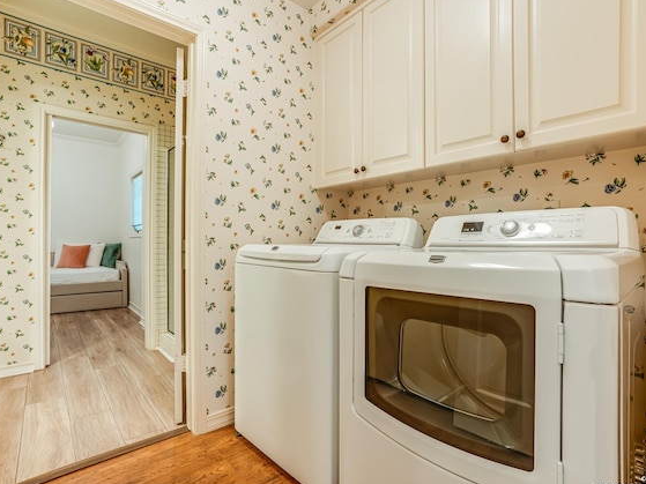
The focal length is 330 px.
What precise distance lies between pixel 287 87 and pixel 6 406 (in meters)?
2.52

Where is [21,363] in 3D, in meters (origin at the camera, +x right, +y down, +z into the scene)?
(-2.24, 0.90, 2.43)

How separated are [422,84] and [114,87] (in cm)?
270

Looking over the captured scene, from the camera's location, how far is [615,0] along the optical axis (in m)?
1.03

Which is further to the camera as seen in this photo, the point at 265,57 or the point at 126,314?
the point at 126,314

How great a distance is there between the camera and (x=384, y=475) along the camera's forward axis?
1.01 metres

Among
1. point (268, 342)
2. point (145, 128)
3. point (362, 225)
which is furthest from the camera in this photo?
point (145, 128)

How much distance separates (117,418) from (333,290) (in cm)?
154

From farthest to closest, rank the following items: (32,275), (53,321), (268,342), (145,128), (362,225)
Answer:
(53,321)
(145,128)
(32,275)
(362,225)
(268,342)

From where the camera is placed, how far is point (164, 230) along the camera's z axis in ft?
10.0

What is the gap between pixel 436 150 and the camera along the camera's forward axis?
1495mm

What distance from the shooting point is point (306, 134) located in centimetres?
210

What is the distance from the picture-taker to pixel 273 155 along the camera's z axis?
1940mm

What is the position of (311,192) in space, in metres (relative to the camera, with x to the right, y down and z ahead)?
(-0.07, -0.32, 2.13)

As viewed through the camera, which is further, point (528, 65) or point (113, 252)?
point (113, 252)

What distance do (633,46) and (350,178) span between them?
1191 millimetres

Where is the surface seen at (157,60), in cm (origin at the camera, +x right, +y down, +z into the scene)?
(-149, -164, 298)

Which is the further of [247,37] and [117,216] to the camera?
[117,216]

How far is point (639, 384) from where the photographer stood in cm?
101

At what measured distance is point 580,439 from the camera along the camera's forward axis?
0.67 meters

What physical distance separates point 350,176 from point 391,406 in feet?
4.04

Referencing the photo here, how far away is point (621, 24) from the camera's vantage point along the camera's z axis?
1.03 metres

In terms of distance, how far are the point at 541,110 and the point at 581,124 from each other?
141mm
